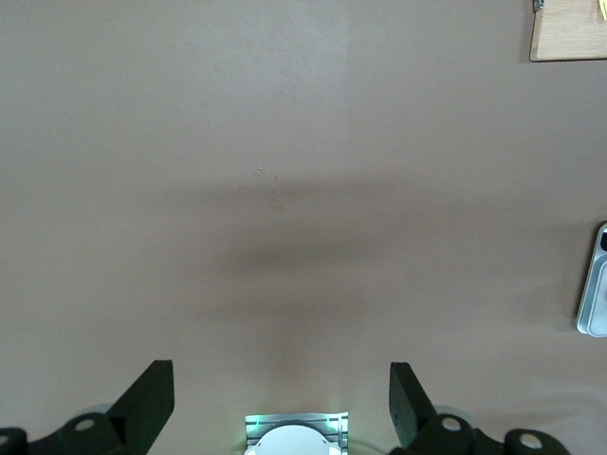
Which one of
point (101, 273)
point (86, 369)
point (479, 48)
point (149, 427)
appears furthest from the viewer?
point (86, 369)

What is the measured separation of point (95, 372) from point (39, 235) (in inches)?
10.23

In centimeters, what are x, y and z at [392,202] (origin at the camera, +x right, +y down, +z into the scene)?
(13.0, -4.4, 55.6)

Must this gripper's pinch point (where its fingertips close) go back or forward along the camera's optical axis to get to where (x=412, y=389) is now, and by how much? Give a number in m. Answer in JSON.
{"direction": "back", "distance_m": 0.039}

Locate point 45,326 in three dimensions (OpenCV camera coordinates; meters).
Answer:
(-0.437, 0.159, 0.609)

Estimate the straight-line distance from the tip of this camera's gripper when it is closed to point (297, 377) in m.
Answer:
0.534

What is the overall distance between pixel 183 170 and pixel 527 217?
1.741 ft

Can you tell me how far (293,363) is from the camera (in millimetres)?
649

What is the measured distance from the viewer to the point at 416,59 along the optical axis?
19.33 inches

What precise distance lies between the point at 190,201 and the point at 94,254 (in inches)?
7.02

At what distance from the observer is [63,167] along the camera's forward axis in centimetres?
52.3

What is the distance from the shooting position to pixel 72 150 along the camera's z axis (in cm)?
51.6

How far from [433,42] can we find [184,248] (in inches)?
18.19

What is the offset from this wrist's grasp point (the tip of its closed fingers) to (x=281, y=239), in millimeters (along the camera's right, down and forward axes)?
(-29, -50, 406)

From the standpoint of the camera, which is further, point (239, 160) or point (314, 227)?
point (314, 227)

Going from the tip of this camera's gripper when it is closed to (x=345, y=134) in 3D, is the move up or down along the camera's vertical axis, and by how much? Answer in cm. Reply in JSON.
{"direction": "up", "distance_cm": 20.0}

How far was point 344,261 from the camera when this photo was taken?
0.586 metres

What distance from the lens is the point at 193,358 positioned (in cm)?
63.9

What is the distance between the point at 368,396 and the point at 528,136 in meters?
0.513

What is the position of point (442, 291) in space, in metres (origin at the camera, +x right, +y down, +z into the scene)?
(0.226, 0.100, 0.610)

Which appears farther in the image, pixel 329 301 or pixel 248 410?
pixel 248 410

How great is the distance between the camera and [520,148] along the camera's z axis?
53.5cm

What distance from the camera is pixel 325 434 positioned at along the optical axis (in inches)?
27.82

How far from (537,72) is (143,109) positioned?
544 mm

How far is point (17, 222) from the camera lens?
0.548 m

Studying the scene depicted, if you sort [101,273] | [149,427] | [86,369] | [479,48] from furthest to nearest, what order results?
[86,369]
[101,273]
[479,48]
[149,427]
